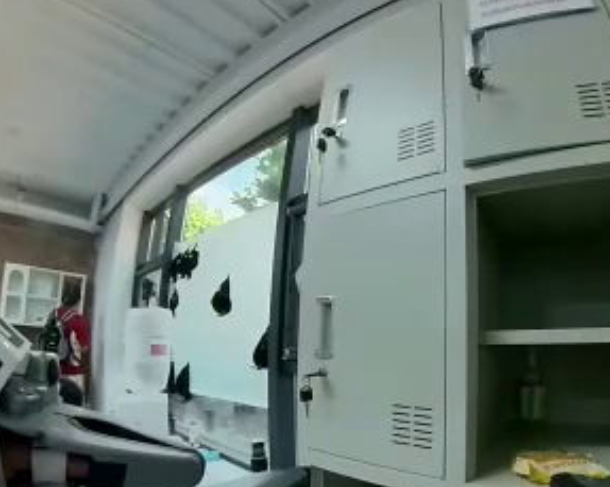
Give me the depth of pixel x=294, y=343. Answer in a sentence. Pixel x=294, y=343 is at a depth of 162.7 centimeters.
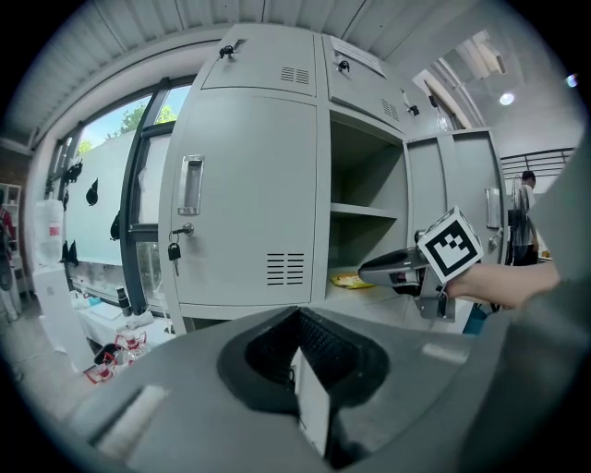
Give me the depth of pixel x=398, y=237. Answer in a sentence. Pixel x=398, y=237 is at a depth of 36.1 centimeters.
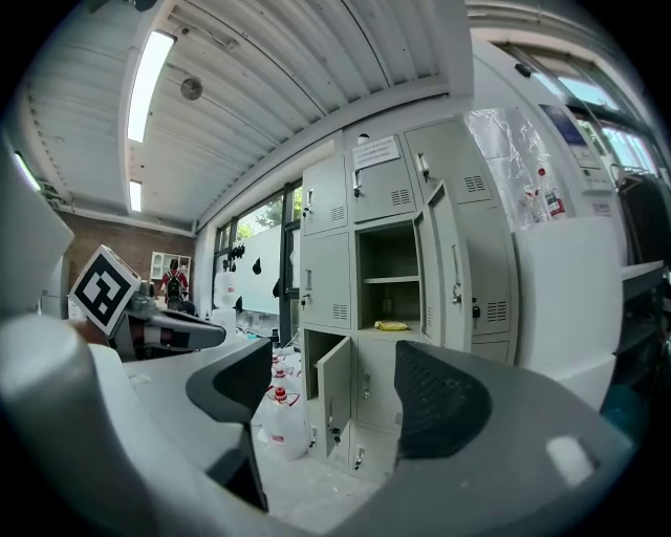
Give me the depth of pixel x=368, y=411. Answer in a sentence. Pixel x=368, y=411 is at a depth of 52.8 centimeters.
